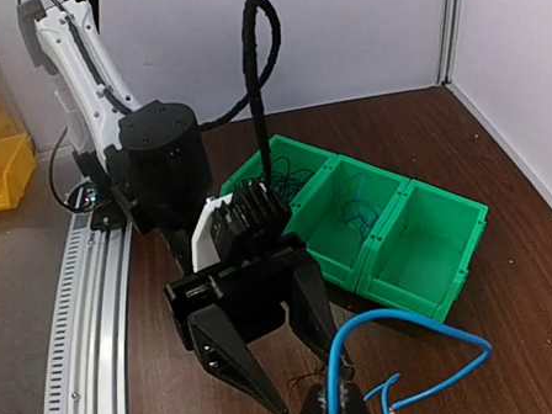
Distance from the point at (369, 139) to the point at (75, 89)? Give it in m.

0.566

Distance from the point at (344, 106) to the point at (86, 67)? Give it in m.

0.615

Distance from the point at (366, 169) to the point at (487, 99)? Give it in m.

0.394

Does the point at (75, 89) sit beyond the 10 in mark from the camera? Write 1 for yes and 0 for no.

1

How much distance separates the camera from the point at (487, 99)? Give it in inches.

30.9

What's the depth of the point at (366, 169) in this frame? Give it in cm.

61.0

